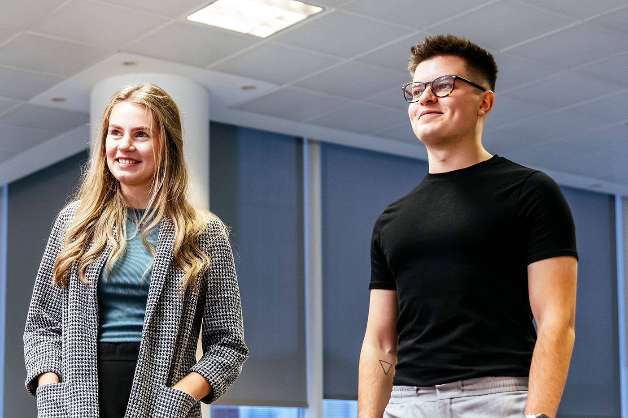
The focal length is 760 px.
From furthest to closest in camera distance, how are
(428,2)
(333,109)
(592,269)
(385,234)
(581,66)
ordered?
1. (592,269)
2. (333,109)
3. (581,66)
4. (428,2)
5. (385,234)

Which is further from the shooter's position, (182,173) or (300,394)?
(300,394)

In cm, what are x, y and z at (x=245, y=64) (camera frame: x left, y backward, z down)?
(49, -543, -103)

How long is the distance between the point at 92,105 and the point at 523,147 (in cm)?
412

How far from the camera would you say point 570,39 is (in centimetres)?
498

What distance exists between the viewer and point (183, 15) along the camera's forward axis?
4613 millimetres

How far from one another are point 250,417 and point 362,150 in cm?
286

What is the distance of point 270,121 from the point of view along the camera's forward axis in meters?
6.73

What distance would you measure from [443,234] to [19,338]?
6694 millimetres

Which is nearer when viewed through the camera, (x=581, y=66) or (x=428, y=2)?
(x=428, y=2)

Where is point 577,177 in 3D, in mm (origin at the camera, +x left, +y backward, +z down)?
(-2963, -8570, -358)

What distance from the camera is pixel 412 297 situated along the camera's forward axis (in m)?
1.76

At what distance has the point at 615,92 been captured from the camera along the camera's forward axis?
598cm

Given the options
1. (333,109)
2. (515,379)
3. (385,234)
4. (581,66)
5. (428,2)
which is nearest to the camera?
(515,379)

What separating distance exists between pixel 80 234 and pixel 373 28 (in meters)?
3.38

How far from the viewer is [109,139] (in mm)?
1888

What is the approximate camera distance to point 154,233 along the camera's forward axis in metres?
1.85

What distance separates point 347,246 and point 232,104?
2013 millimetres

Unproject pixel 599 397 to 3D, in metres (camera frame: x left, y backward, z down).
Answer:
(-3.34, -8.93, 2.20)

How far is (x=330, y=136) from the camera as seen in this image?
721cm

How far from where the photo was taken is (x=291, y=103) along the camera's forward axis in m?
6.28

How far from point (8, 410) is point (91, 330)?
6.47m

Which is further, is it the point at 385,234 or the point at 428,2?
the point at 428,2
